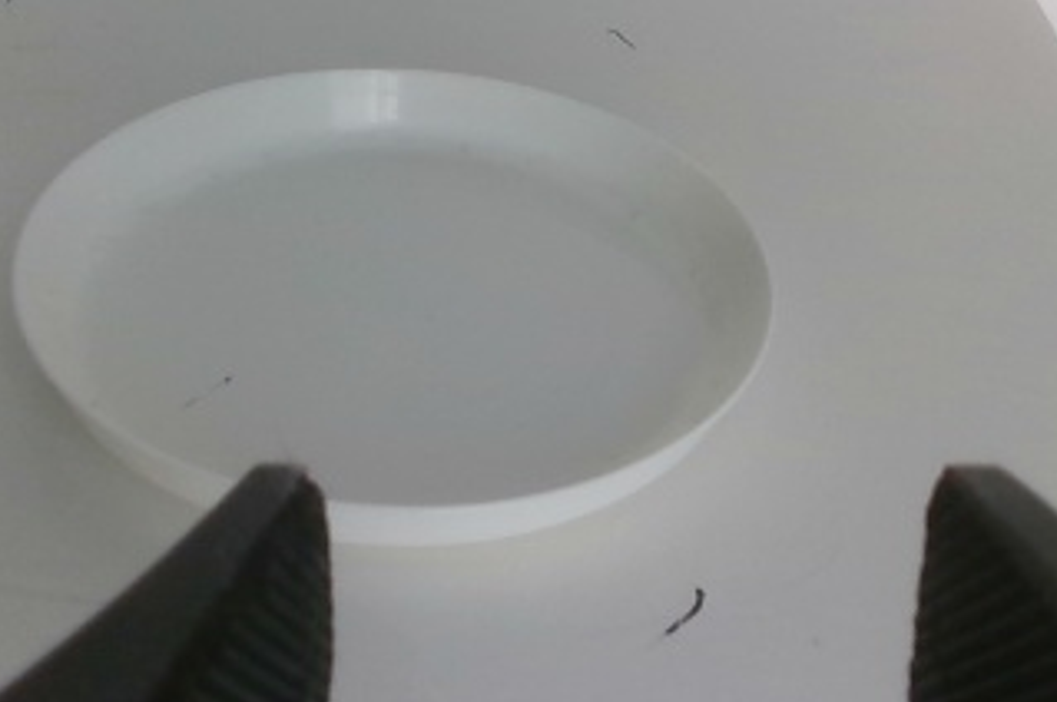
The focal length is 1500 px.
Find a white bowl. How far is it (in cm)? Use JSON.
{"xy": [392, 283], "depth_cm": 39.3}
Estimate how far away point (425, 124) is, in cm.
45.3
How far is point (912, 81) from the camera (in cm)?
53.2
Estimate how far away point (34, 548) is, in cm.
30.7
